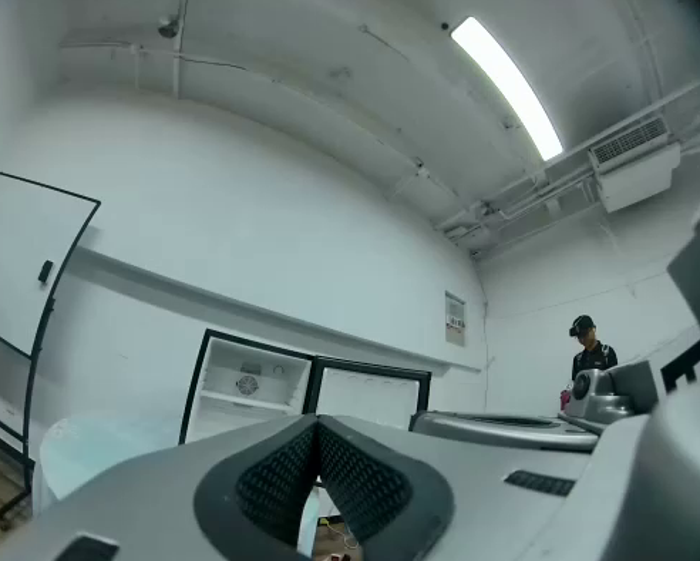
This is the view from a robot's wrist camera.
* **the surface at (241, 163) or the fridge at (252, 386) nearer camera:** the fridge at (252, 386)
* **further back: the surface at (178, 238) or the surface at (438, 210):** the surface at (438, 210)
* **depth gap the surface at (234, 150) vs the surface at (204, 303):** 0.343 metres
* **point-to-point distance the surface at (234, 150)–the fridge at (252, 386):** 1.724 metres
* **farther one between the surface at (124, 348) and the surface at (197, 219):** the surface at (197, 219)
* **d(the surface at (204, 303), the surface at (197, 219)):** 0.532 metres
